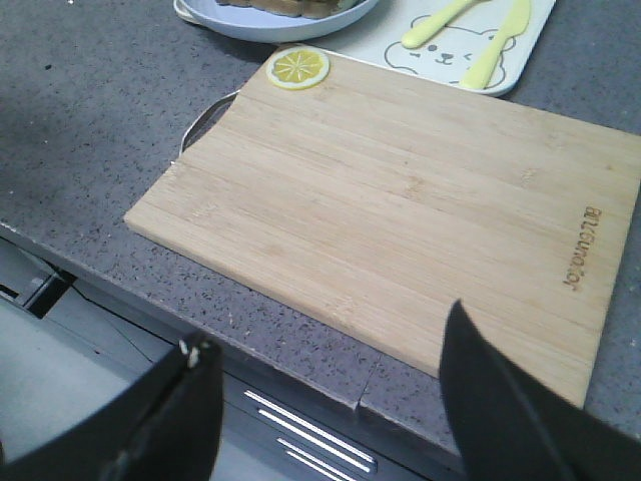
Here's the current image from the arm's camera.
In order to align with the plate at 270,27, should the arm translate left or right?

Left.

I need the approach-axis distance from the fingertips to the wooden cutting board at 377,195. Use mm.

255 mm.

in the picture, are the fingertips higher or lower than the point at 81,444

Higher.

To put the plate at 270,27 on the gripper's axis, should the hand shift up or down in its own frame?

Up.

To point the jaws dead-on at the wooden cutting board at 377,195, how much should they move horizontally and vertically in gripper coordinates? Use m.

Right 0.040 m, down 0.035 m.

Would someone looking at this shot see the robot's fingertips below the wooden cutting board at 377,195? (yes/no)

Yes.

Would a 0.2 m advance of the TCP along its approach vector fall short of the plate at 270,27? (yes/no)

Yes.

